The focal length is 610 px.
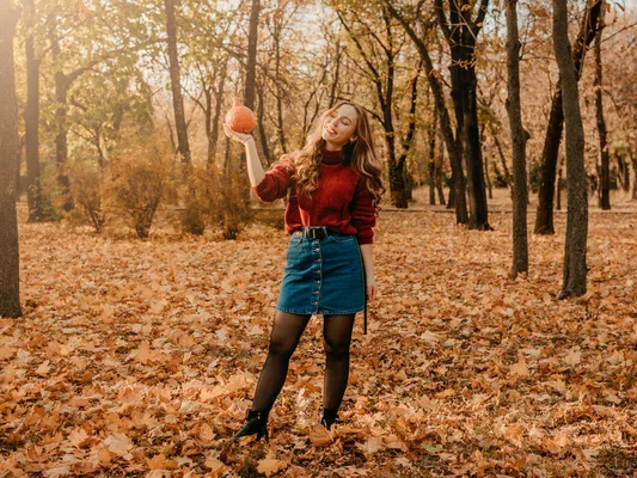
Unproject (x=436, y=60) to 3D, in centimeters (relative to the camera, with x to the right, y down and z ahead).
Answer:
(448, -677, 2287)

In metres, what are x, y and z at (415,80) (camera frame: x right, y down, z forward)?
(4.21, -6.88, 26.26)

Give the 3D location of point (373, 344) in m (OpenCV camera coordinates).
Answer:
(0.53, 1.02, 5.82)

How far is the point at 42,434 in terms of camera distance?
3756 millimetres

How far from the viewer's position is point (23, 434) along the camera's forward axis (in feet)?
12.3

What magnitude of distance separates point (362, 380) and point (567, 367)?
1718 mm

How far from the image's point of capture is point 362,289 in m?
3.59

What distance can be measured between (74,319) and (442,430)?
458 centimetres

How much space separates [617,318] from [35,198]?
1811 cm

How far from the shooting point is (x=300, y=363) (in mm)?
5316

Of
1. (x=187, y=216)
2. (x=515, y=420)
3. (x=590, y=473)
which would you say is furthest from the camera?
(x=187, y=216)

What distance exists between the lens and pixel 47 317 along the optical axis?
22.6 ft

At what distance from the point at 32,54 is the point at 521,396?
20748mm

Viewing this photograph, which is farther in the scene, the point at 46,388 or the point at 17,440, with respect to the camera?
the point at 46,388

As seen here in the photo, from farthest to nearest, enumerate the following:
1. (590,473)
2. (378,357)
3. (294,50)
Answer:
1. (294,50)
2. (378,357)
3. (590,473)

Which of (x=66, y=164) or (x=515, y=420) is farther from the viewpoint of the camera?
(x=66, y=164)

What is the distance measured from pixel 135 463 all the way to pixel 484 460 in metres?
1.92

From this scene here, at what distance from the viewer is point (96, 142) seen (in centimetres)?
2926

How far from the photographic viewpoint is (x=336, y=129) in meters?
3.46

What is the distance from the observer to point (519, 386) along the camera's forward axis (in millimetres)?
4670

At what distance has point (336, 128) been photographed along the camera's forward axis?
346 cm

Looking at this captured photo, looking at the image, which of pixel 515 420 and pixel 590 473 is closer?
pixel 590 473

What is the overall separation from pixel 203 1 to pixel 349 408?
1591cm
